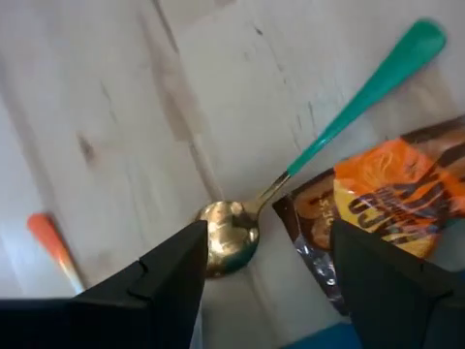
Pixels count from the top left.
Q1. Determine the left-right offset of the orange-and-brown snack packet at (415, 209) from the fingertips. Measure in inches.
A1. Right: 2.9 in

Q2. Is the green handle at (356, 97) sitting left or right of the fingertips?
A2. Right

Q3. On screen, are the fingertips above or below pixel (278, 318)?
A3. Above

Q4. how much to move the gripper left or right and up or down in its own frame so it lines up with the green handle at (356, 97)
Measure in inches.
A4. Right: 2.0 in, up: 1.5 in

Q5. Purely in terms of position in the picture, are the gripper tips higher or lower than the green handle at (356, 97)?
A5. Lower

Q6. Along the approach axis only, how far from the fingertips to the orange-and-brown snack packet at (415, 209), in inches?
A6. 1.6 in

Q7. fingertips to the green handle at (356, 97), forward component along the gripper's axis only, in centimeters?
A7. 7.7 cm

